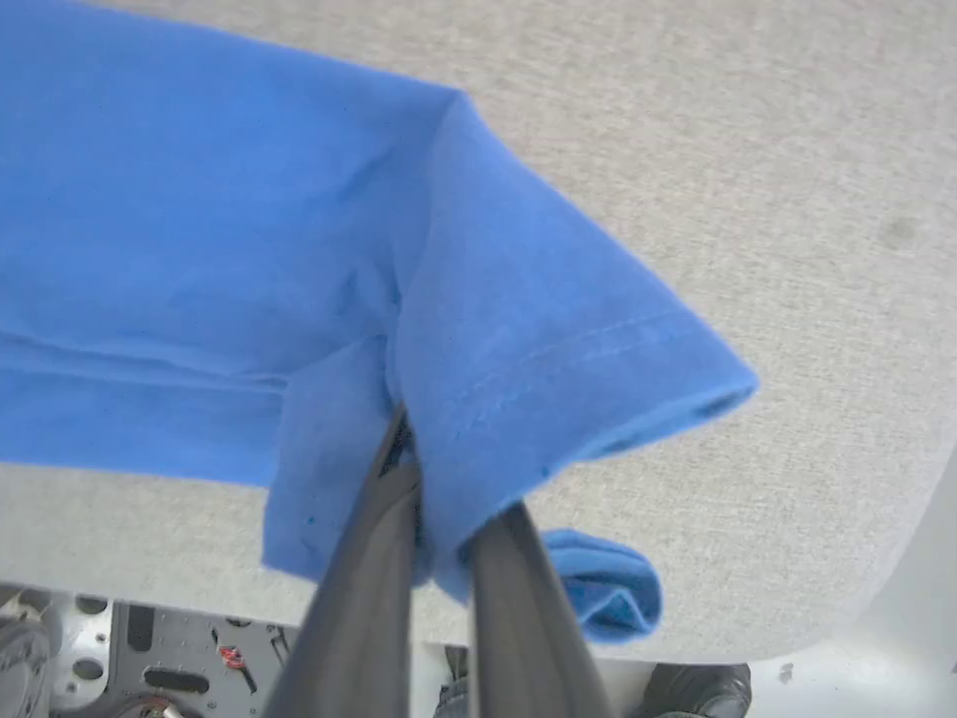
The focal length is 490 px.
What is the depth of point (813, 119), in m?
0.166
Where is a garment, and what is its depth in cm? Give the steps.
Location: (169, 240)
Edges: (199, 477), (304, 53)
Apparent span = √((304 - 199)² + (477 - 53)²) = 437 px
Actual span ≈ 13.7 cm
Distance = focal length × actual span / apparent span = 490 × 13.7 / 437 = 15.4 cm
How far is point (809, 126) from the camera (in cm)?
16.7
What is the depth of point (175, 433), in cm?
16.2
